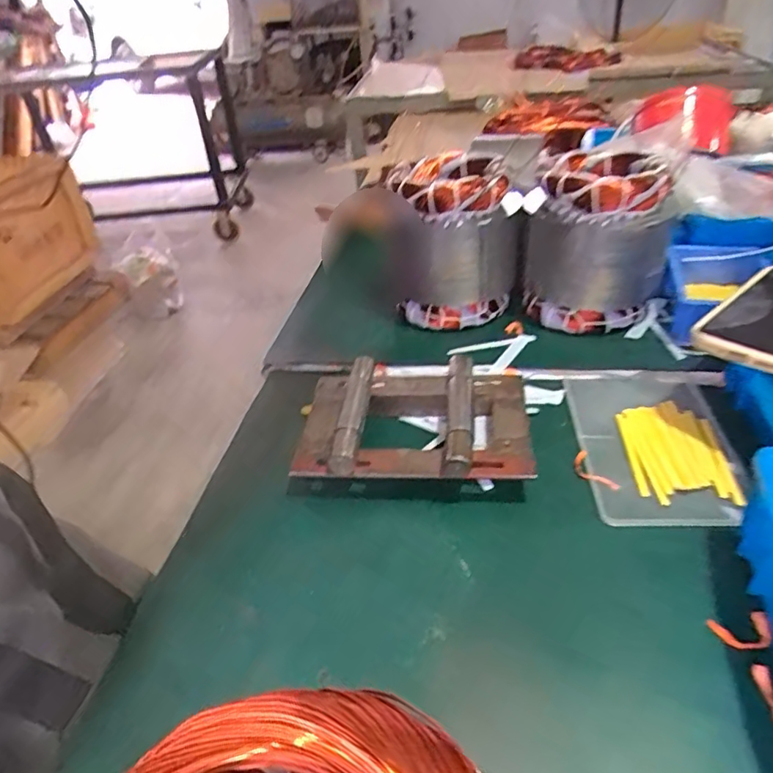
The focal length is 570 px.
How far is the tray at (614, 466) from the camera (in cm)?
49.7
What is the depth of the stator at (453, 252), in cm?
66.2
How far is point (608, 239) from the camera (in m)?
0.56
